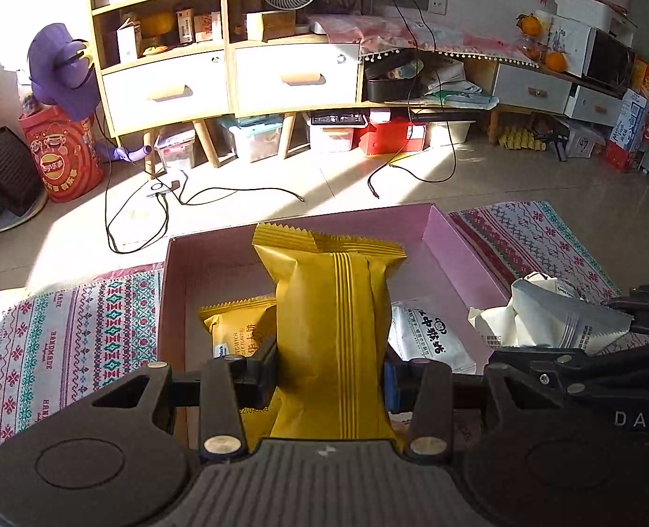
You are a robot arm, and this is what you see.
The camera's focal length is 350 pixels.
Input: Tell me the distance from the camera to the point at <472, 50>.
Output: Its depth is about 96.4 centimeters.
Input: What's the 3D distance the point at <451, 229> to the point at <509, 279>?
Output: They're about 8.8 centimeters apart.
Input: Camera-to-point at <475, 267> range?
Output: Looks like 27.7 centimeters.
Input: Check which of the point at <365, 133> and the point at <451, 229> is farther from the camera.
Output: I think the point at <365, 133>.
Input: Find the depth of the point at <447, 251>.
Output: Roughly 31.6 centimeters.
